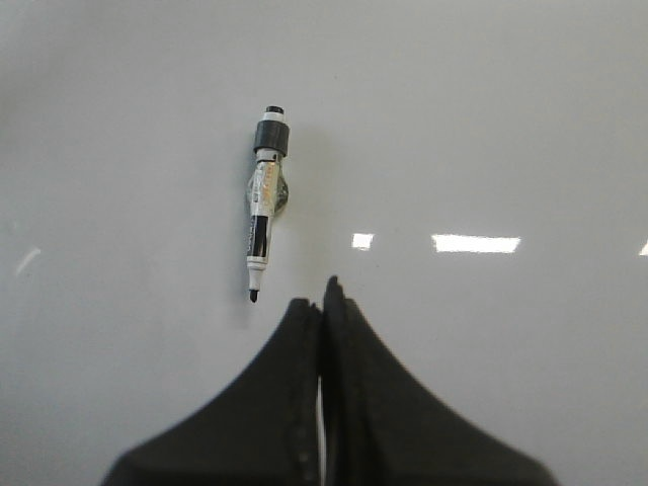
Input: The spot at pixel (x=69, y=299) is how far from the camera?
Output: About 36.2 cm
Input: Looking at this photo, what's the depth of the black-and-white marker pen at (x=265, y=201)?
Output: About 32.4 cm
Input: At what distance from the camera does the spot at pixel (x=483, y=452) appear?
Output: About 6.2 cm
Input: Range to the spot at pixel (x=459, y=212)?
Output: About 37.3 cm
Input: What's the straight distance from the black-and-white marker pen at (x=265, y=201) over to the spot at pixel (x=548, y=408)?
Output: About 24.5 cm
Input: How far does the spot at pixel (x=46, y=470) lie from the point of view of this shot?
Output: About 34.8 cm
